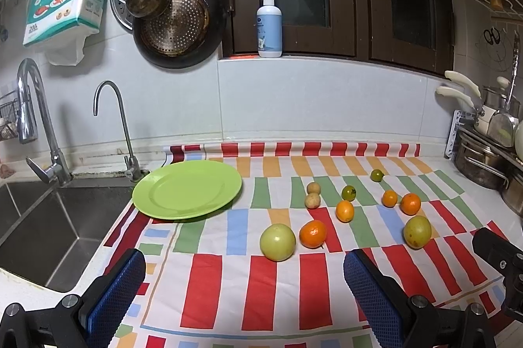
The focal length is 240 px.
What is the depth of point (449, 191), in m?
0.416
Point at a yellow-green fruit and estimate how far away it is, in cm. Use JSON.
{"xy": [417, 229], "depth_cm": 28.6}
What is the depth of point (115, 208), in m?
0.575
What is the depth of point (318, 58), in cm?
52.7
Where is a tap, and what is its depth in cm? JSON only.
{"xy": [133, 173], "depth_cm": 54.1}
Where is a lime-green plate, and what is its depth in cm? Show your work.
Location: (189, 189)
Edge pixels: (133, 201), (241, 178)
Size in the image = √((241 - 133)² + (201 - 178)²) = 110 px
Actual size ≈ 21.9 cm
Distance = focal length × actual size / size in the image = 240 × 21.9 / 110 = 47.8 cm
